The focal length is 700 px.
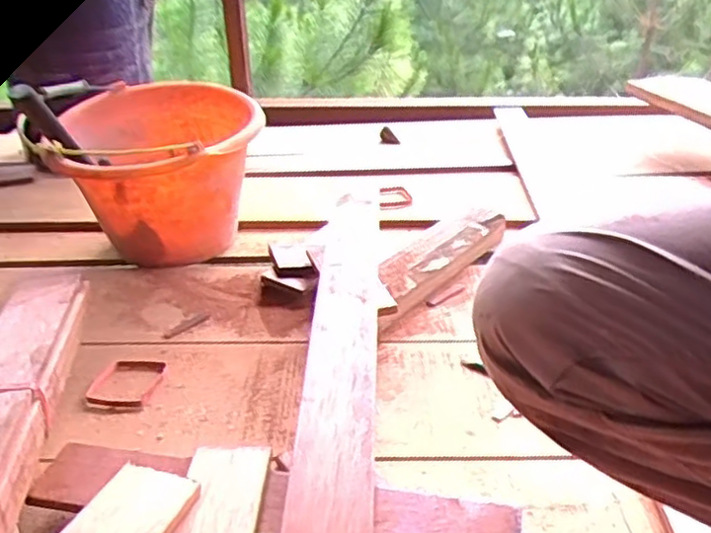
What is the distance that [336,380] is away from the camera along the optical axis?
2.066ft

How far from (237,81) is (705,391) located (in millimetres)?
1892

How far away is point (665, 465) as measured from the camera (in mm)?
380

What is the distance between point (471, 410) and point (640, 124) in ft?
4.136

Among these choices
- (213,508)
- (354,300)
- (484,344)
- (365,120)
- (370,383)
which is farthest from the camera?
(365,120)

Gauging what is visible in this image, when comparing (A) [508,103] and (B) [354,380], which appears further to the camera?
(A) [508,103]

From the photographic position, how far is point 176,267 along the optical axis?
99.8 cm

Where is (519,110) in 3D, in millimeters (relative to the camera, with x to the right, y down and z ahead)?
(401, -381, 1698)

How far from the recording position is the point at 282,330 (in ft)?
2.844

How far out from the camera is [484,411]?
28.70 inches

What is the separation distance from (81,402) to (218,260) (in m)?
0.349

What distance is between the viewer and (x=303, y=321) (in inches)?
34.52

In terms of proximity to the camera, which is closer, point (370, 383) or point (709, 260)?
point (709, 260)

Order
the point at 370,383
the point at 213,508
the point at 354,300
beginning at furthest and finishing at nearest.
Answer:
the point at 354,300
the point at 370,383
the point at 213,508

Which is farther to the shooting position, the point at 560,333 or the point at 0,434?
the point at 0,434

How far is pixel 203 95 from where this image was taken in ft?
3.443

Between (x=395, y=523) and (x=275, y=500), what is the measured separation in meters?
0.099

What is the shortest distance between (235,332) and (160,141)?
39.6 cm

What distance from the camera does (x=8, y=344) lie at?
26.28 inches

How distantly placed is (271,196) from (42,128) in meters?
0.531

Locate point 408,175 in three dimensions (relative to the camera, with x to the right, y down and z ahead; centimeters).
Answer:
(10.0, -17.3, 131.6)

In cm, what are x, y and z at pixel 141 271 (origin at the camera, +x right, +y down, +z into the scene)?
(-30.3, 0.8, 98.6)

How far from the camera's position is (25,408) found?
587mm
